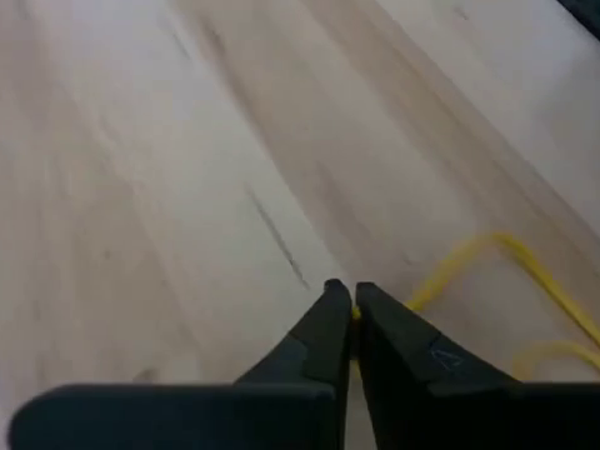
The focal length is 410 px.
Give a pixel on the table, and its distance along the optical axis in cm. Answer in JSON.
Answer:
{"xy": [100, 186], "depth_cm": 12.2}

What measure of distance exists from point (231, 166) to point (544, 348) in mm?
105

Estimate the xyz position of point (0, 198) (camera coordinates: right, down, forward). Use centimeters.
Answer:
(-8.6, -0.8, 11.8)

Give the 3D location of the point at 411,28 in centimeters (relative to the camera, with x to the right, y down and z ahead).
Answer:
(4.3, -7.5, 15.3)

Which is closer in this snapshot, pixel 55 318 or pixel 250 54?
pixel 55 318

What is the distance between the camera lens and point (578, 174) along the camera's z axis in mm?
131

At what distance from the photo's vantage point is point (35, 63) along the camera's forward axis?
0.451ft

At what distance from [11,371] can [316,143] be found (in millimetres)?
103

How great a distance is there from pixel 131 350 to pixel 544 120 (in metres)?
0.151

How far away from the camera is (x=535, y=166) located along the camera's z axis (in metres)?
0.132

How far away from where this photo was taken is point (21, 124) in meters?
0.128

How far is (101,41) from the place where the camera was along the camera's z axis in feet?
0.467

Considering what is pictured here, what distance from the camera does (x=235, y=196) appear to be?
12.2 cm

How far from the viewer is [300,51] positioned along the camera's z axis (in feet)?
0.478

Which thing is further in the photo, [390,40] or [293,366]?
[390,40]

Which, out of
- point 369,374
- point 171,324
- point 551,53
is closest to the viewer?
point 369,374

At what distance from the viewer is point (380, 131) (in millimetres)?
134
